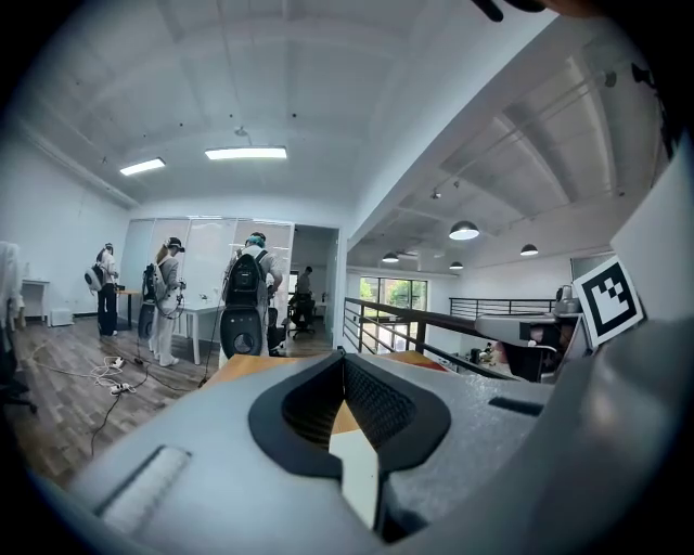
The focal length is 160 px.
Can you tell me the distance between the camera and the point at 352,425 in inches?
13.91

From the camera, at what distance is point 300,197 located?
3023 millimetres

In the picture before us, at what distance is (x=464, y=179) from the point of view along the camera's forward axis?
2.766m

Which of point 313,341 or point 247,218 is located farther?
point 313,341

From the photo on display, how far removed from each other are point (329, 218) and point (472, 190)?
11.416ft

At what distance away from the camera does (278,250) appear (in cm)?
285.9

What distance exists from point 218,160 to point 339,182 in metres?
2.570

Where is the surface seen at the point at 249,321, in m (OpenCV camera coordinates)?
(-0.766, 0.386, 1.196)

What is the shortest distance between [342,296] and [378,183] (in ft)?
6.560

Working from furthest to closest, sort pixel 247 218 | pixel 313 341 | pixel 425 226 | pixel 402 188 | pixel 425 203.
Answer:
pixel 425 226 > pixel 425 203 > pixel 313 341 > pixel 247 218 > pixel 402 188

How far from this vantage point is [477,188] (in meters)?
2.916

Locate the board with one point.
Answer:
(358, 478)

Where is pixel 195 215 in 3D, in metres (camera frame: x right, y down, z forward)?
(-2.979, -1.189, 2.502)

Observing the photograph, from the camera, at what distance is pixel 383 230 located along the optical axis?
551.9 centimetres

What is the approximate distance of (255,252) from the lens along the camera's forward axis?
1390mm

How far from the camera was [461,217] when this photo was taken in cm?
419.1

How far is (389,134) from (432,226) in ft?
13.899
